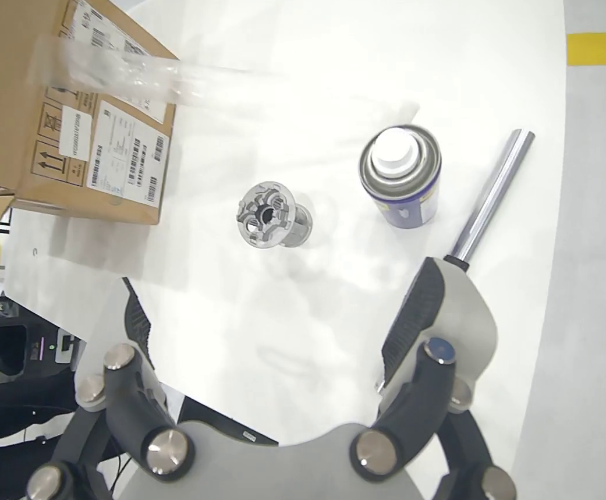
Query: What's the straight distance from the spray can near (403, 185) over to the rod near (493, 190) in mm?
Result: 106 millimeters
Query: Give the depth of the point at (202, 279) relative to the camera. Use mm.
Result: 341 millimeters
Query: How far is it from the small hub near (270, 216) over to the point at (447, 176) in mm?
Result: 150 millimeters
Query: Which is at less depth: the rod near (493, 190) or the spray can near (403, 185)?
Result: the spray can
